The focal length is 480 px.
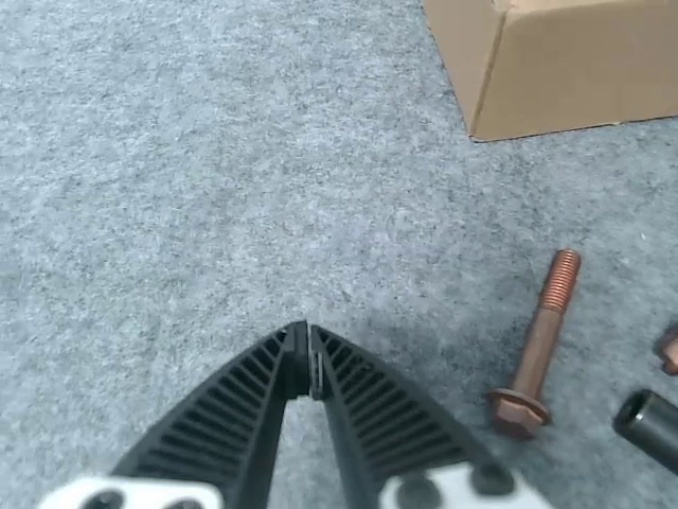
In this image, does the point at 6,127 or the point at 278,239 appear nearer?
the point at 278,239

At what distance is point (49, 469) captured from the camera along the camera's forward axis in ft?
0.542

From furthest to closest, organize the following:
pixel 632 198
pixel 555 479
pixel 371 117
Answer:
pixel 371 117 > pixel 632 198 > pixel 555 479

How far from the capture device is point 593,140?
0.218 metres

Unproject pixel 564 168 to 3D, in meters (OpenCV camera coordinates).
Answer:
(0.100, -0.038, 0.212)

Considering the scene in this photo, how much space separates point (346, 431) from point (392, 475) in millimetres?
14

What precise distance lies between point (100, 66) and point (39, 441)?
19.1 cm

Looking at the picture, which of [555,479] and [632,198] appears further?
[632,198]

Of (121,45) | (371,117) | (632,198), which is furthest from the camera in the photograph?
(121,45)

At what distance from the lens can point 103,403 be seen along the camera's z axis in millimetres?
175

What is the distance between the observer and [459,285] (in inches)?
7.42

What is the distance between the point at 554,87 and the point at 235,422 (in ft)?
0.596

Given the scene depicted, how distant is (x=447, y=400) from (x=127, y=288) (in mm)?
132

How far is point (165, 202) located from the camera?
0.213 metres

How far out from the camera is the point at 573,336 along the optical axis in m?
0.177

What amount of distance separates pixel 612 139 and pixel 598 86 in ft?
0.098

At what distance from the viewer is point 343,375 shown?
10.6 cm

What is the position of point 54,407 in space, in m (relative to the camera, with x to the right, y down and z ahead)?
(-0.104, 0.056, 0.175)

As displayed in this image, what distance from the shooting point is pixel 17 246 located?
207 mm

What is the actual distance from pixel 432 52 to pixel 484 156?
0.071 m

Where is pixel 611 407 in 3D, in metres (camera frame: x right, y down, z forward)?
(0.094, 0.053, 0.165)

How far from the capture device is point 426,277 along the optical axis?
19.1 cm

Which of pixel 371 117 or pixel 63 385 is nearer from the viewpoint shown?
pixel 63 385
